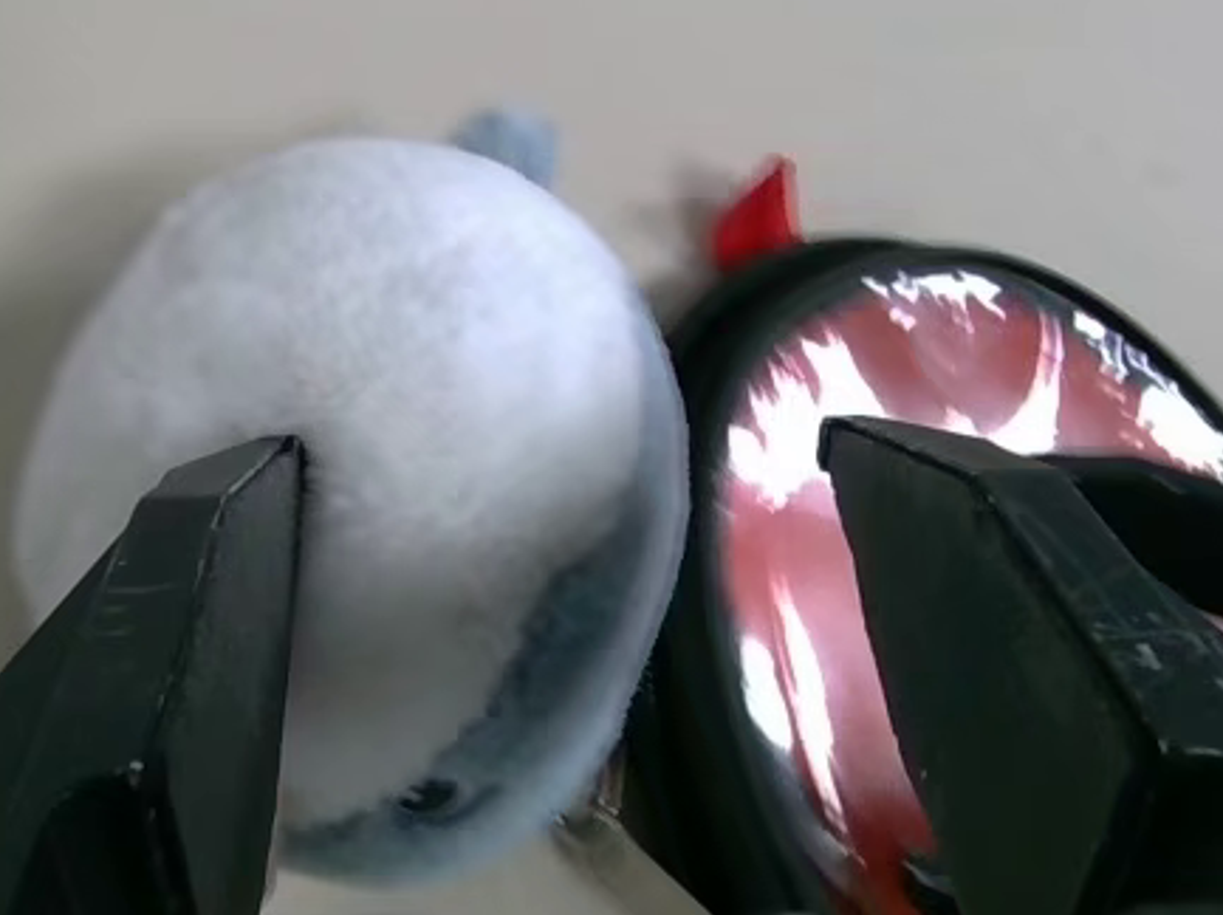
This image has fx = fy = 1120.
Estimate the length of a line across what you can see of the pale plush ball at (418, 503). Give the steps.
Actual size ≈ 6.8 cm
Opposite edges: (148, 238), (628, 708)
Size in the image = √((628 − 148)² + (708 − 238)²) = 672 px
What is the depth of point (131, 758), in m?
0.062
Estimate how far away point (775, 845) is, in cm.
15.5
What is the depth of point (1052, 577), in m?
0.072
